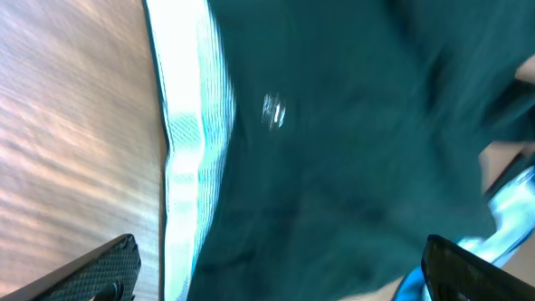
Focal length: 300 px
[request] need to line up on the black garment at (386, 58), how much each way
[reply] 3.1 inches to the right; 1.3 inches up
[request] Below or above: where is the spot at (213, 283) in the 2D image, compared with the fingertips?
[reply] below
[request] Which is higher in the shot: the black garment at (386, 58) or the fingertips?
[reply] the black garment at (386, 58)
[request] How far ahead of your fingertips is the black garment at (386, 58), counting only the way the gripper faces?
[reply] 6.4 inches
